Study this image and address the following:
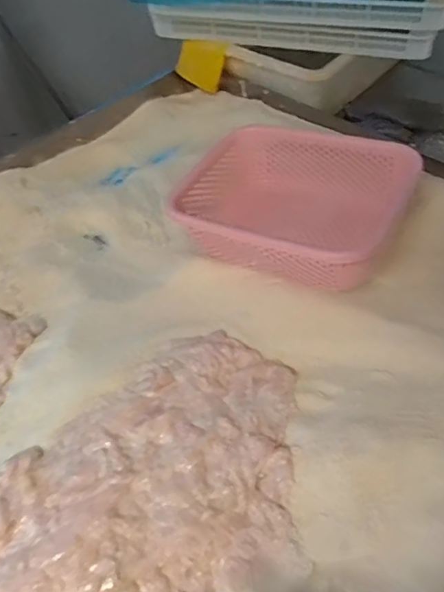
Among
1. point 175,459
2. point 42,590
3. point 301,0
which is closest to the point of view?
point 42,590

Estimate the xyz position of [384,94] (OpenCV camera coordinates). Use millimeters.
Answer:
(349, -433, 1041)

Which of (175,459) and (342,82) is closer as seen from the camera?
(175,459)

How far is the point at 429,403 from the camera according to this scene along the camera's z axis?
2.010 ft

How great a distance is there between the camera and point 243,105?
1052 millimetres

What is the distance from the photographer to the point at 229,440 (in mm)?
579

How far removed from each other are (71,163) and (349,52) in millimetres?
596

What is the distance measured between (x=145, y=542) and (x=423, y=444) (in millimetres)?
302

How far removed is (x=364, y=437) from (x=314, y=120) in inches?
25.61

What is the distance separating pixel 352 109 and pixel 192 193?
51.2 cm

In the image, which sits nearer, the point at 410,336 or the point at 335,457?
the point at 335,457

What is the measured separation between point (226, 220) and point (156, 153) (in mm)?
341

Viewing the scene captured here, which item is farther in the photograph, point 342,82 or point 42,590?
point 342,82

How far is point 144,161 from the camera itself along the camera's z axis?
1.066 metres

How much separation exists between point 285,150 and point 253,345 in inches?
13.63

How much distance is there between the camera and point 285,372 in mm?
650

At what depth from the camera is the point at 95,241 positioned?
89.9 cm

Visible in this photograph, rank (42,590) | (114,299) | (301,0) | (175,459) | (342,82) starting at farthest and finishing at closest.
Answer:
1. (342,82)
2. (301,0)
3. (114,299)
4. (175,459)
5. (42,590)

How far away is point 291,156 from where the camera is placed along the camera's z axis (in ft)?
2.729

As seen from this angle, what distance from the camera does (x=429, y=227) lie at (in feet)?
2.493

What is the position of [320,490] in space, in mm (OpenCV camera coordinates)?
(103, 200, 552)

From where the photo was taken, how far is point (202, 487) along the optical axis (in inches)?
21.55

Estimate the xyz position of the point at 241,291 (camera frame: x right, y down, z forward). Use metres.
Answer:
(0.028, -0.008, 0.738)
